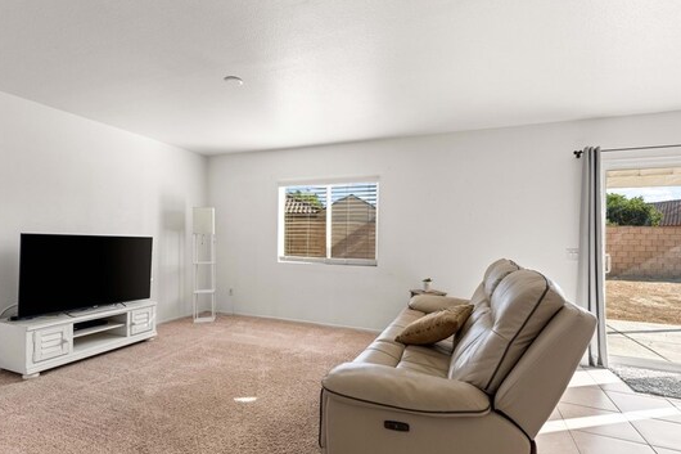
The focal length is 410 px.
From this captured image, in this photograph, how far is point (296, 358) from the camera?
12.4 ft

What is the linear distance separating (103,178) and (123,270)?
41.4 inches

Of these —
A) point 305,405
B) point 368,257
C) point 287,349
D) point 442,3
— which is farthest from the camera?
point 368,257

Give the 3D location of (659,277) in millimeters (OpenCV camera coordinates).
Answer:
(3008, 477, 3868)

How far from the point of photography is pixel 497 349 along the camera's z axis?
5.82 ft

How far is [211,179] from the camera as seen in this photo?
5.84 m

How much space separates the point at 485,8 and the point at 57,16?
2.43 meters

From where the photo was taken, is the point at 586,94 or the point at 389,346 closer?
the point at 389,346

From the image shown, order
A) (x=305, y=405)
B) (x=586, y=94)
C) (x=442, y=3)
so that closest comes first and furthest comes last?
(x=442, y=3)
(x=305, y=405)
(x=586, y=94)

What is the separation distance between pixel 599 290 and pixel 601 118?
1.64 meters

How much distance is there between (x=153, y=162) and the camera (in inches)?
195

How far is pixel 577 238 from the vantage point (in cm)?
404

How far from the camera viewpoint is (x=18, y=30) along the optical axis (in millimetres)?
2516

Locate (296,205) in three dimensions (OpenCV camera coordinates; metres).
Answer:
(-0.60, -0.29, 5.46)

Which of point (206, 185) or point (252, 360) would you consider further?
point (206, 185)

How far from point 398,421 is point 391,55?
2254mm

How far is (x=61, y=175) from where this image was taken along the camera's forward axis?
155 inches

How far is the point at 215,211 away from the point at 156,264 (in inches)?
44.4

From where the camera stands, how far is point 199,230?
207 inches

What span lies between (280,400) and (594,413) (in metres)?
2.22

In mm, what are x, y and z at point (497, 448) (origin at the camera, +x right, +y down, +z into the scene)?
(653, 920, 1669)

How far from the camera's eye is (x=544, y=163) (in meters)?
4.16
